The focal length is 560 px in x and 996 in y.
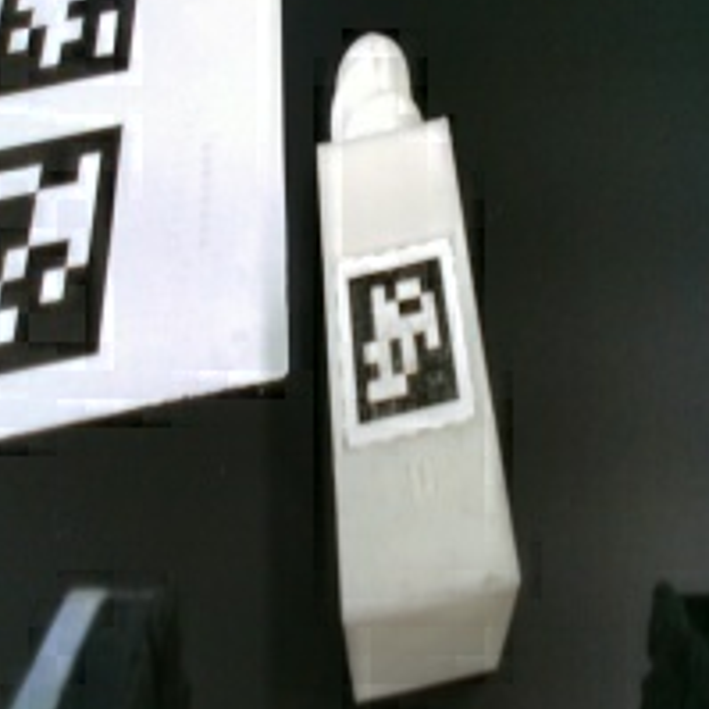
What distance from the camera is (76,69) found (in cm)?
18.8

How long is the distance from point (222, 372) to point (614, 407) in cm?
9.9

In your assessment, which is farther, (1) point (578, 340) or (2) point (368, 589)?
(1) point (578, 340)

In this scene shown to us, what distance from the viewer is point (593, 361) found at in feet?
0.46

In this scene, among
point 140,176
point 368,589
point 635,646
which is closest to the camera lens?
point 368,589

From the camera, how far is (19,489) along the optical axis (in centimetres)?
14.2

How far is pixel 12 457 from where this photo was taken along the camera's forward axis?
145 millimetres

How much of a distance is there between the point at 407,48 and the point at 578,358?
0.08 m

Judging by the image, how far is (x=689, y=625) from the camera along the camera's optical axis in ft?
0.24

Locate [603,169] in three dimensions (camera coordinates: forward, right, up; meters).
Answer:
(0.160, 0.072, 0.030)

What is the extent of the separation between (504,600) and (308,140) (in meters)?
0.10

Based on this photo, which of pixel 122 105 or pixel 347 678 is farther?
pixel 122 105

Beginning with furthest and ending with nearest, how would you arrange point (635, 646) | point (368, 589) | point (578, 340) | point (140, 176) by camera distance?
point (140, 176) → point (578, 340) → point (635, 646) → point (368, 589)

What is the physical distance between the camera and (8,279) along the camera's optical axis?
0.532 ft

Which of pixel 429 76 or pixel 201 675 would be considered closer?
pixel 201 675

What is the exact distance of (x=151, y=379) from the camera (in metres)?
0.15

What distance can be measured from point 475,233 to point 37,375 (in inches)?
4.70

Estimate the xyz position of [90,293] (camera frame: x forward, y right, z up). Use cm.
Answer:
(15.9, -7.3, 0.9)

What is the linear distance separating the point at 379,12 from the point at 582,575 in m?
0.12

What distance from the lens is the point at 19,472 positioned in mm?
143

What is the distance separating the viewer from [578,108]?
169mm

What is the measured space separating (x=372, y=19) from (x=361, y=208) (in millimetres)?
78

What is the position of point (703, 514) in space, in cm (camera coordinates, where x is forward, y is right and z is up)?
(12.7, 8.0, -2.1)
